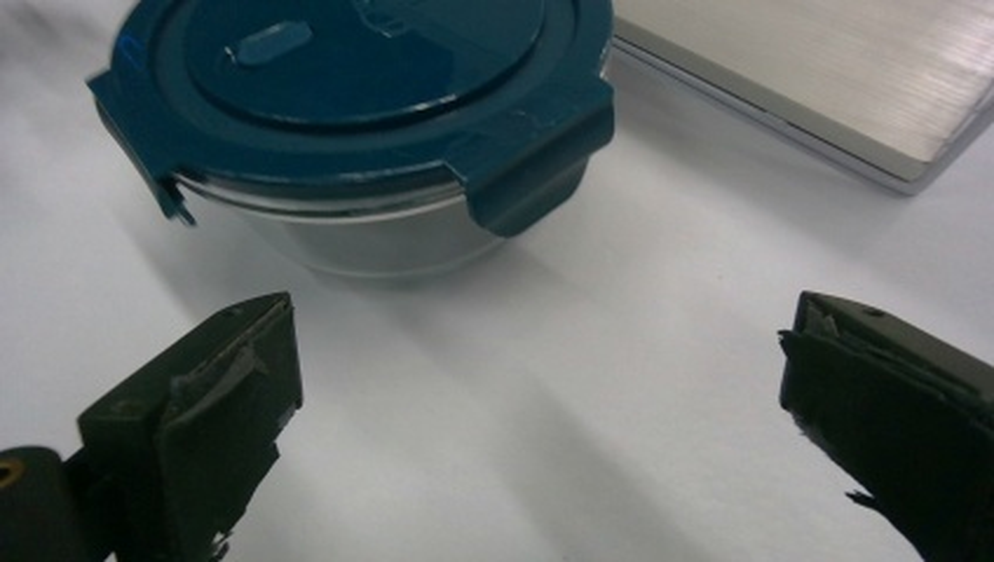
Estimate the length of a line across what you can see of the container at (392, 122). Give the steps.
True size ≈ 12.7 cm
Edges: (116, 138), (610, 138)
Apparent size = 610 - 116 = 494 px
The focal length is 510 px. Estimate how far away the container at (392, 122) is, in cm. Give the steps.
Depth = focal length · true size / apparent size = 510 · 12.7 / 494 = 13.1 cm
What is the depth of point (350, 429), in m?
0.155
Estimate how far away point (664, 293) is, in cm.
17.7
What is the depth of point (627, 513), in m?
0.140
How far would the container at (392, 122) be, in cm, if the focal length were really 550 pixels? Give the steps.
Depth = focal length · true size / apparent size = 550 · 12.7 / 494 = 14.1 cm
